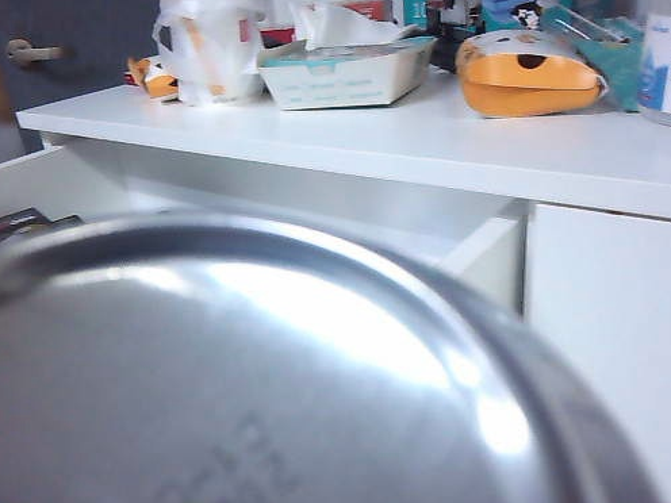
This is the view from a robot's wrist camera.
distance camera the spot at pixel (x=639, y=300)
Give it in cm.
about 34.5 cm
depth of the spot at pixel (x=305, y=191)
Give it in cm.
about 50.1 cm
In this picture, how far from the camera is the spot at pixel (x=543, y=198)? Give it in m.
about 0.355 m
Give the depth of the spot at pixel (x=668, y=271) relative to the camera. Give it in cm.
about 32.9 cm
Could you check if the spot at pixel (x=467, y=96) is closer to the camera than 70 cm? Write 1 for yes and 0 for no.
1
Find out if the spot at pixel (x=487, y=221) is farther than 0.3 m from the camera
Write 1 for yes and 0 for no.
1
